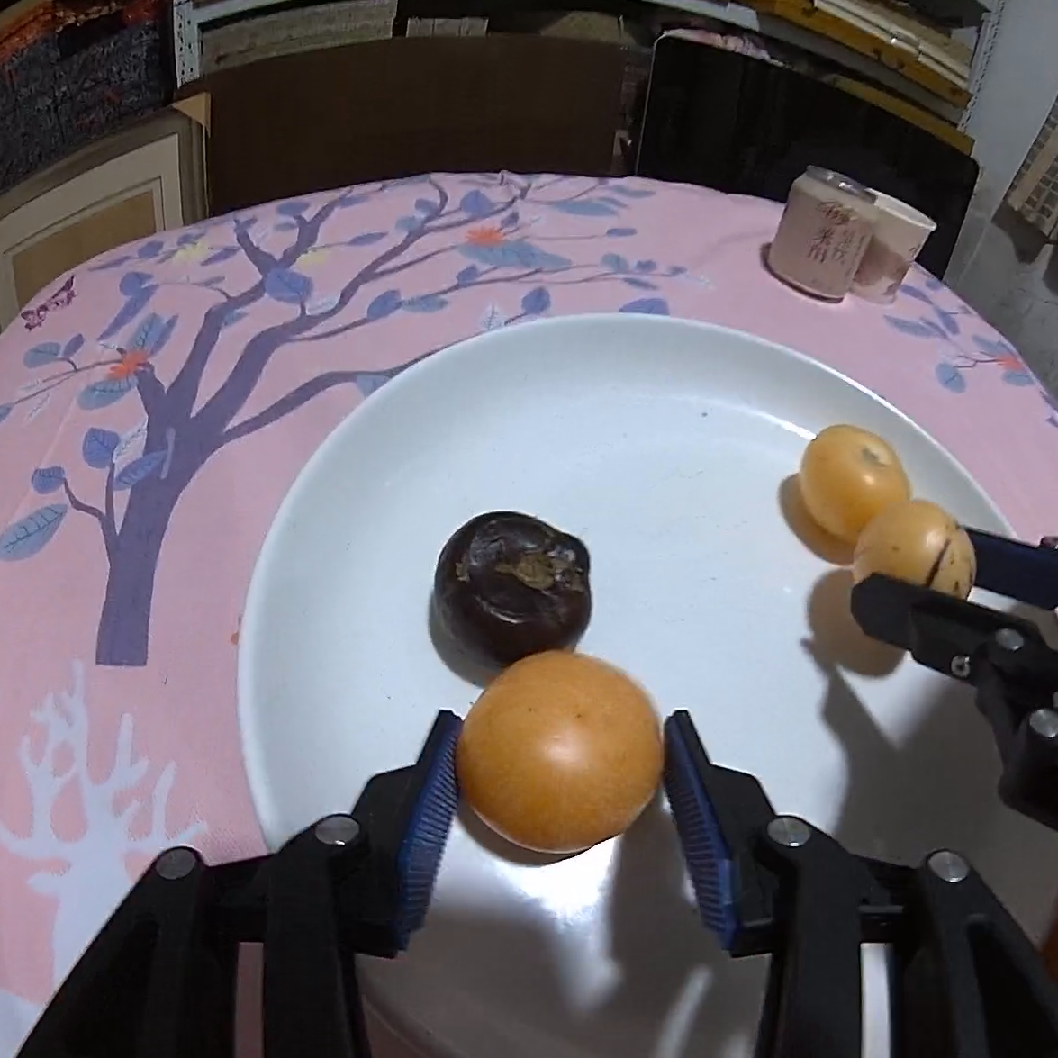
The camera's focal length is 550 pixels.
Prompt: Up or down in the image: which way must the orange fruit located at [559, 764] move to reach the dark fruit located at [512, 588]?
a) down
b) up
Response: b

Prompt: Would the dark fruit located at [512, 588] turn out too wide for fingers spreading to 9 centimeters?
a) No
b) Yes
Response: a

